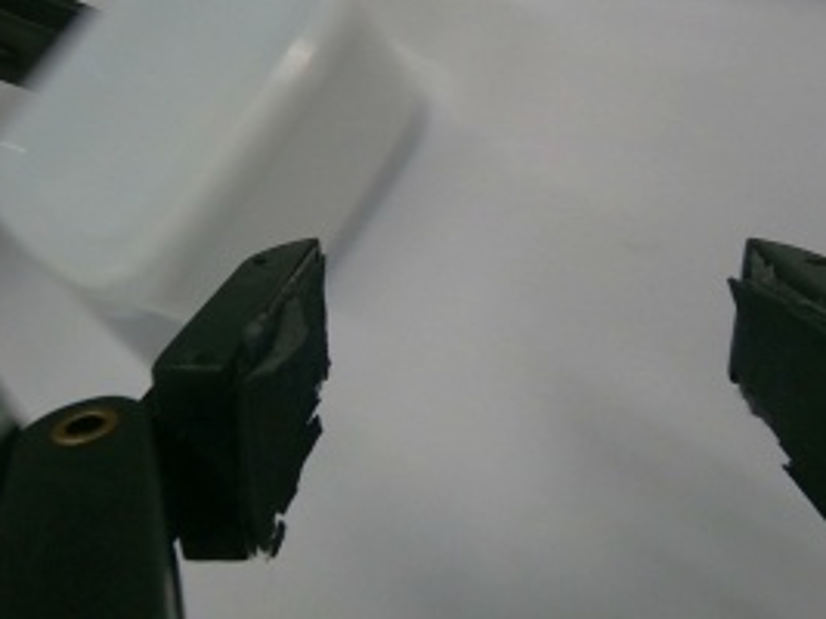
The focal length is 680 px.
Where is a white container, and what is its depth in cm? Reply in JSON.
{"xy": [196, 143], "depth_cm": 19.3}
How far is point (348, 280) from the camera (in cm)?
21.9
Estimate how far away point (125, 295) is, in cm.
18.9
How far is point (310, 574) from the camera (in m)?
0.18
